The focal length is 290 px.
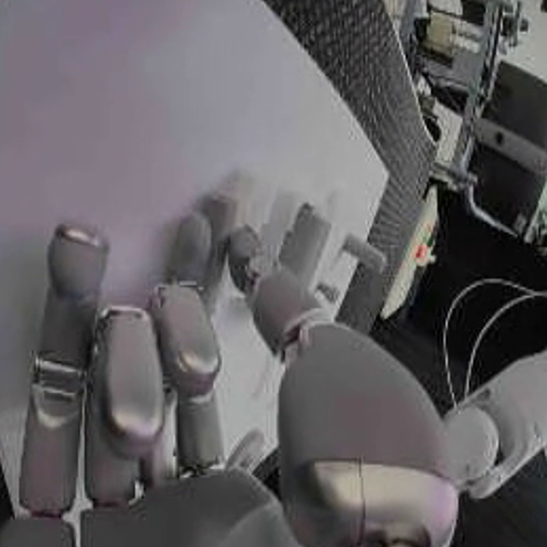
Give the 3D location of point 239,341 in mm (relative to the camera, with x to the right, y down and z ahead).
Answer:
(-23, 39, 198)

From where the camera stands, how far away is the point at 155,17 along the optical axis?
80 millimetres

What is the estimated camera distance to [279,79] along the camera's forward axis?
0.141m

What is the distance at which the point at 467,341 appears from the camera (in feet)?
6.707

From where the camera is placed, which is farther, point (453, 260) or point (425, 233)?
point (453, 260)

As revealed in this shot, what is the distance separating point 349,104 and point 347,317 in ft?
0.964

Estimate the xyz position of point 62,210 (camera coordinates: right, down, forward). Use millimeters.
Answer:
(-71, -19, 78)

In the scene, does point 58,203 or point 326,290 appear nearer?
point 58,203

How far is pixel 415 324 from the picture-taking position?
7.547ft

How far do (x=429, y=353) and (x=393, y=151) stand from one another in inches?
80.23

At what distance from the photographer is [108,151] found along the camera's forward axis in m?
0.085

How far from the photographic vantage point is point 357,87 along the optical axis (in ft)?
0.724

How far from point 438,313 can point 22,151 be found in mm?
2623

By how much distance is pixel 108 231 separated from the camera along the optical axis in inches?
3.77

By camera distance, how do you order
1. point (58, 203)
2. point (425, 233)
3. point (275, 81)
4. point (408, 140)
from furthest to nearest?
1. point (425, 233)
2. point (408, 140)
3. point (275, 81)
4. point (58, 203)

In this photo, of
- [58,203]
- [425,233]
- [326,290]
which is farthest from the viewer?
[425,233]

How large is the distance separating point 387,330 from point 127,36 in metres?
2.191

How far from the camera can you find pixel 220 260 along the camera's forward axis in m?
0.152

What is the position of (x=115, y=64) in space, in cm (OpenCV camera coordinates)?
(-5.0, -5.8, 7.6)

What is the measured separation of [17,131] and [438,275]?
2605mm

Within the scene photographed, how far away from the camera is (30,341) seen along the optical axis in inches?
3.14

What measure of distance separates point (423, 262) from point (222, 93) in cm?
182.0

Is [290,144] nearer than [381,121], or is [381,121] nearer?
[290,144]
